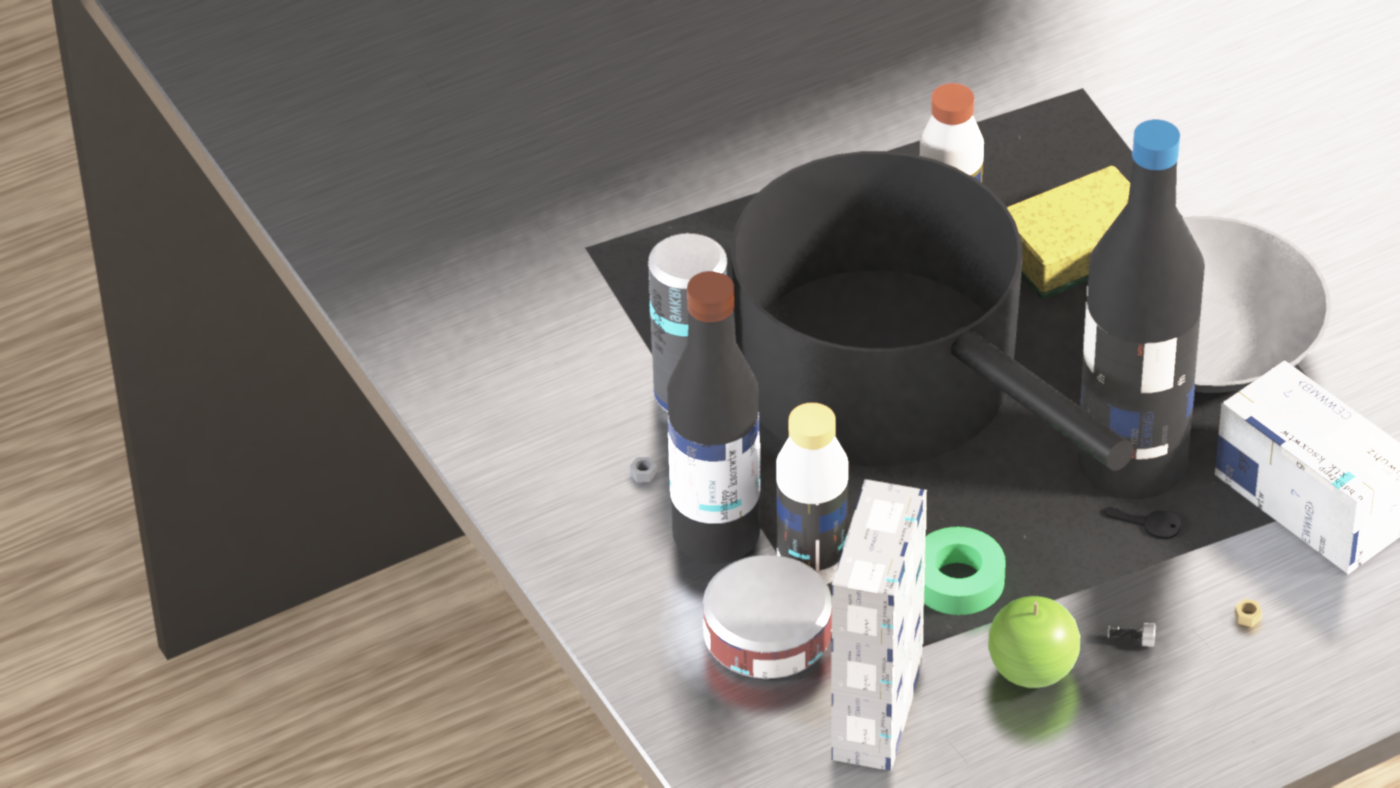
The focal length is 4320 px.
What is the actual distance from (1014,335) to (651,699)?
38.1 cm

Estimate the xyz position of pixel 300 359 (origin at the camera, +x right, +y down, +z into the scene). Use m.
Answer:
(-0.352, -0.030, 3.805)

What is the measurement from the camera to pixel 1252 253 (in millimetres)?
3081

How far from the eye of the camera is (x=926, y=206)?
3.056 m

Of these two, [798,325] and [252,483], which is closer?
[798,325]

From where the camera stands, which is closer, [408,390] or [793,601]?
[793,601]

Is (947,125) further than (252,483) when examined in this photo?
No

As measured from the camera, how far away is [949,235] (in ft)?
10.049

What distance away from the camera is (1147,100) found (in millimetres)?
3238

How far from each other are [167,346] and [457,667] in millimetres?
448

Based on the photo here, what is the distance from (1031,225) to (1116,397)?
0.241 meters

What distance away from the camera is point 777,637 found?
9.267 ft

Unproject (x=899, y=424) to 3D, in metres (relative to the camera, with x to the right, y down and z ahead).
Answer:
(0.136, 0.021, 2.949)

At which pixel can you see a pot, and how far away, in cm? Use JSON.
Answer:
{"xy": [890, 288], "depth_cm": 309.6}

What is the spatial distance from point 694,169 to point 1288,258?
0.447 meters

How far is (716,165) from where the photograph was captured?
3197mm

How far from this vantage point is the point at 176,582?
12.822 ft

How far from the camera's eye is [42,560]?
4.060 m
